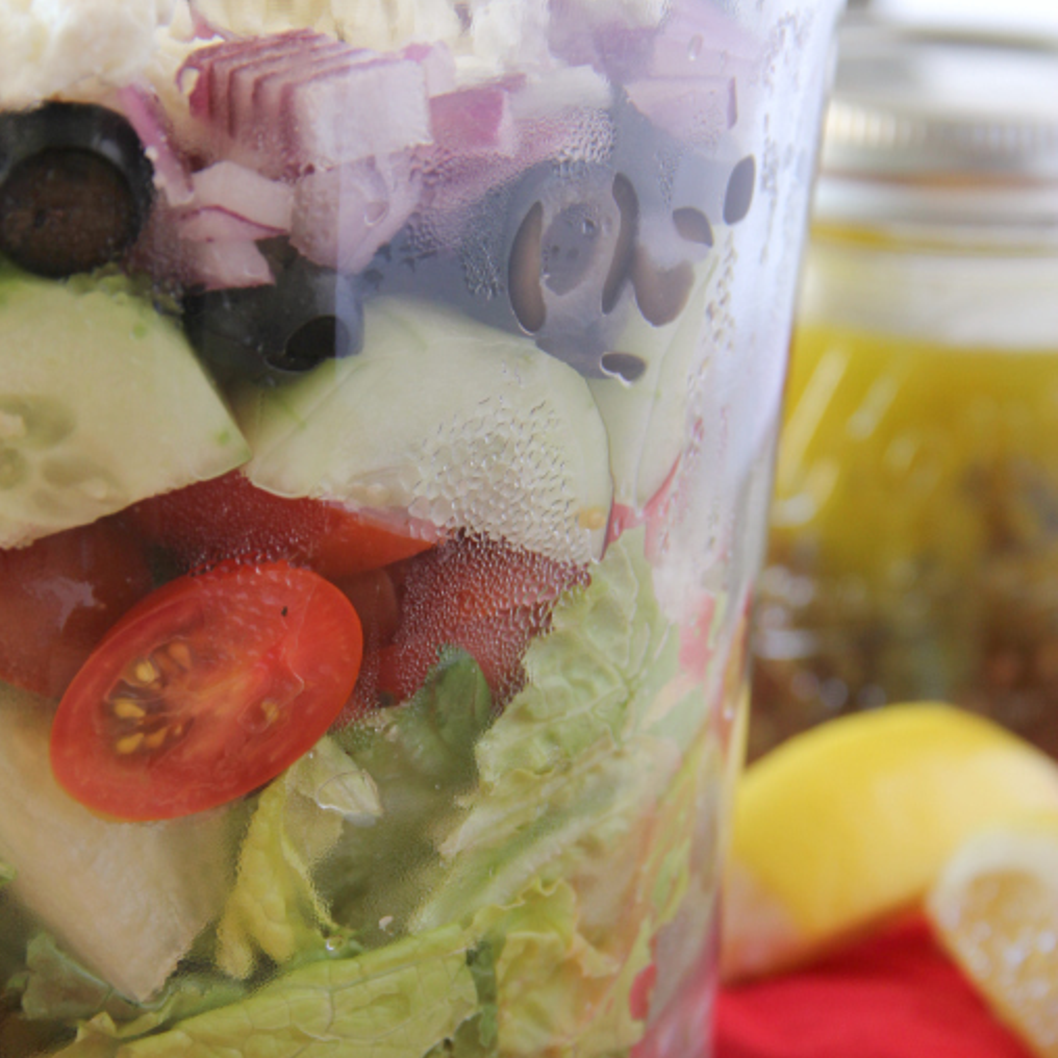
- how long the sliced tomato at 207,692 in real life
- 3.2 cm.
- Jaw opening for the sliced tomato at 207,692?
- 2.1 cm.
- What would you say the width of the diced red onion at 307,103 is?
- 1.3 cm.
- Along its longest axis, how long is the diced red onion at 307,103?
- 2.1 cm.
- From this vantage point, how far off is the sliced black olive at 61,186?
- 24.0 cm.
